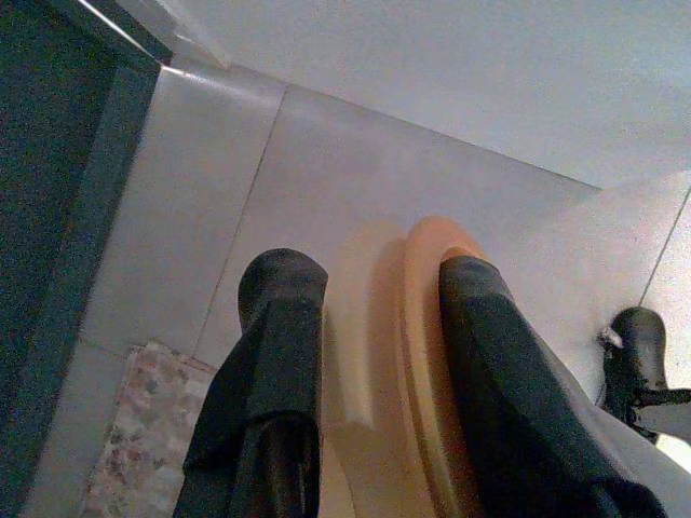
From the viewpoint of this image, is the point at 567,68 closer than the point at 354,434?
No

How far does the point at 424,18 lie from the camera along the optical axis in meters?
0.334

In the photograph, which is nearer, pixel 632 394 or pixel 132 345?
pixel 632 394

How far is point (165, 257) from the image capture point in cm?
67.0

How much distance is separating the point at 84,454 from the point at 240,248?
41.2 cm

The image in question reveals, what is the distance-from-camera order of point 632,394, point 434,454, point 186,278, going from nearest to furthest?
point 434,454 → point 632,394 → point 186,278

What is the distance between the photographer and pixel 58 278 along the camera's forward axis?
66.3 cm

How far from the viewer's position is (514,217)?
606 millimetres

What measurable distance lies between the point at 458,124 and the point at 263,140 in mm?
279

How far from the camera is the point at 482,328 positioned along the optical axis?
0.207ft

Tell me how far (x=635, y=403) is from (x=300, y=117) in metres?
0.583

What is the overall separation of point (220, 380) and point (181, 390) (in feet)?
2.206

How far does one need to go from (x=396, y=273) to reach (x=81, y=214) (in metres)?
0.707

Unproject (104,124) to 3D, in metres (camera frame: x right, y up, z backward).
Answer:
(-0.359, 0.195, -0.641)

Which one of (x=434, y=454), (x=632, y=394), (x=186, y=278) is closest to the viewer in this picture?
(x=434, y=454)

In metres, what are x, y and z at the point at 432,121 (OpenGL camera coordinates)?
(0.109, 0.180, -0.579)

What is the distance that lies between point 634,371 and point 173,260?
657 mm

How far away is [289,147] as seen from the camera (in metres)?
0.644

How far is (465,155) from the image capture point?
0.607m

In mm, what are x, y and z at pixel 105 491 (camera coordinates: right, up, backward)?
(-381, -365, -683)

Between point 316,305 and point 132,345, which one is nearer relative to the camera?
point 316,305

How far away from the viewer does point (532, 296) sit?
0.607 meters

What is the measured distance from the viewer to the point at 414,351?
2.64 inches
